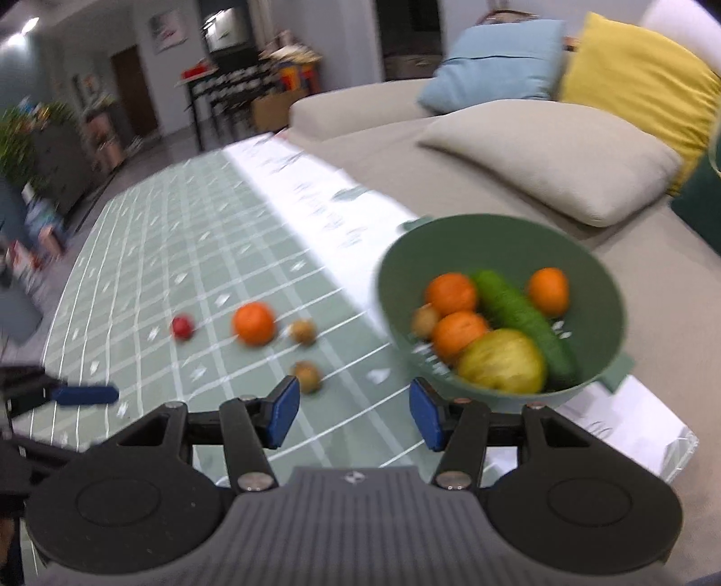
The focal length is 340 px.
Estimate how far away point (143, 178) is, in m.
2.576
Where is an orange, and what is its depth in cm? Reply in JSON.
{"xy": [451, 291], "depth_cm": 28.2}
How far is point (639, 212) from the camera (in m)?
0.392
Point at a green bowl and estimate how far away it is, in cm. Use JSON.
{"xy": [514, 247], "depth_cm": 28.9}
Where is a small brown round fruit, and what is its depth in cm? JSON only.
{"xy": [306, 371], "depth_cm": 26.3}
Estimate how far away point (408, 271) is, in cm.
28.7
